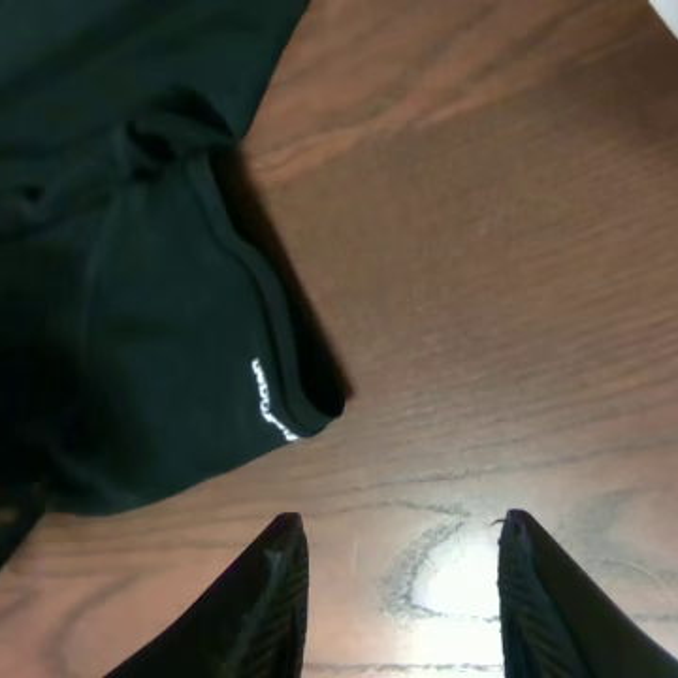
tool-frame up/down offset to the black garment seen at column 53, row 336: Down: 0.075 metres.
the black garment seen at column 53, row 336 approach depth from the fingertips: 0.246 metres.
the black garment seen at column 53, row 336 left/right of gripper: Left.
